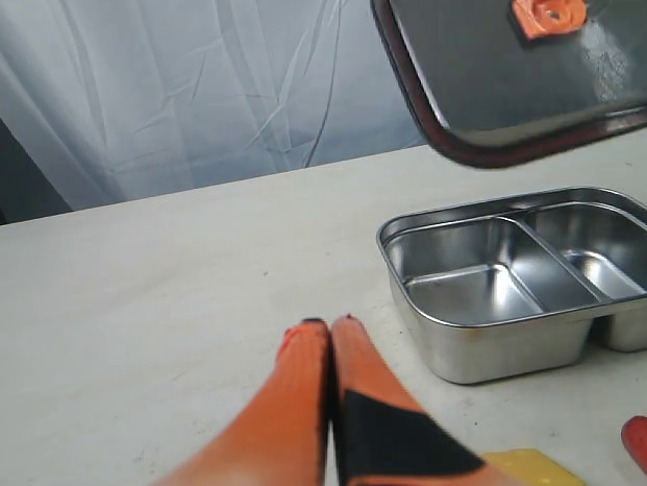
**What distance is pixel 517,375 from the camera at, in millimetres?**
roughly 343 mm

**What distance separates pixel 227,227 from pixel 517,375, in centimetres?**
roughly 33.3 cm

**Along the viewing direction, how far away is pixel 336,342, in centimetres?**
roughly 10.2 cm

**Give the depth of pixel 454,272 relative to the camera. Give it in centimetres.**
roughly 44.7 cm

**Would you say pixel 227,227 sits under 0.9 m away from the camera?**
yes

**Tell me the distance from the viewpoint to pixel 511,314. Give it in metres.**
roughly 0.401 m

